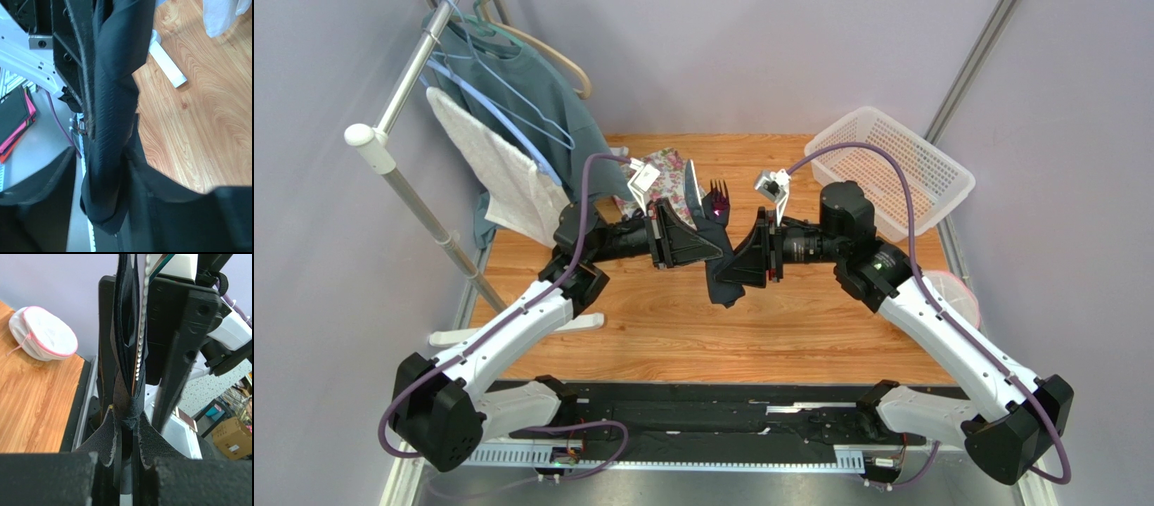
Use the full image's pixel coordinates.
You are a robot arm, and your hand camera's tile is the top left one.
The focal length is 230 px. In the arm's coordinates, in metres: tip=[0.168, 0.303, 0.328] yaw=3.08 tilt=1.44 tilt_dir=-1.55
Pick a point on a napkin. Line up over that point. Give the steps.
Napkin: pixel (222, 16)
Where the gripper would land: (204, 214)
Gap right in the image ≈ 0.125 m
Gap up in the image ≈ 0.333 m
Image right, in the arm's axes = (cos(yaw), sin(yaw)) = (cos(3.08), sin(3.08)) = (-0.998, 0.062)
Image up, in the arm's axes = (-sin(yaw), cos(yaw)) = (-0.062, -0.998)
Move = gap right · image right + gap up · image up = 0.125 · (-0.998, 0.062) + 0.333 · (-0.062, -0.998) = (-0.145, -0.325) m
Target = tip + move = (0.168, 0.303) + (-0.145, -0.325) = (0.023, -0.022) m
Distance to move = √((-0.145)² + (-0.325)²) = 0.356 m
Lined up before the move (within 0.02 m)? 0.356 ≥ 0.02, so no
